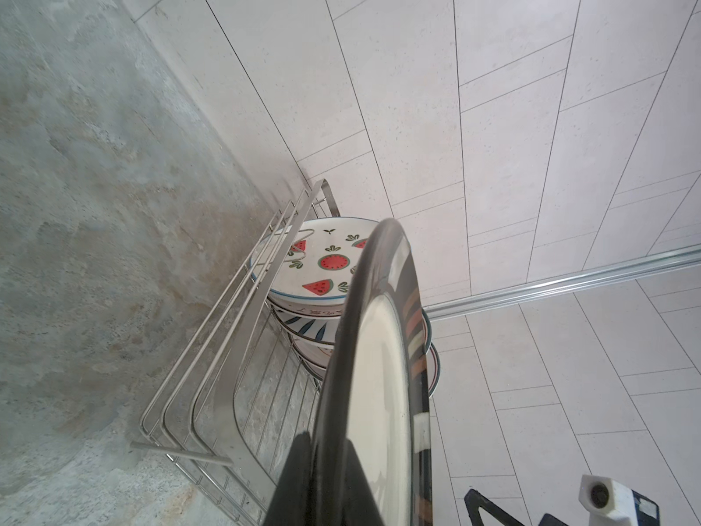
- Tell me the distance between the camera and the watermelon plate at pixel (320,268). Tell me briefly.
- Maybe 364 mm.
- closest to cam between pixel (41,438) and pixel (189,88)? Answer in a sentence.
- Pixel (41,438) is nearer.
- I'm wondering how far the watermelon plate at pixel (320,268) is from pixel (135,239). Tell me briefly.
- Just about 197 mm.
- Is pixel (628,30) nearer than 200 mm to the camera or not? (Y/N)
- N
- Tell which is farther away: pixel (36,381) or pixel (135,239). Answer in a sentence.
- Pixel (135,239) is further.
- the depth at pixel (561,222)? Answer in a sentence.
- I'd say 668 mm.
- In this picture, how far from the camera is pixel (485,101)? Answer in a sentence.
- That's 460 mm.
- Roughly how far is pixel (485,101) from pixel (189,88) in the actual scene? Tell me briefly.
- Roughly 414 mm in a straight line.
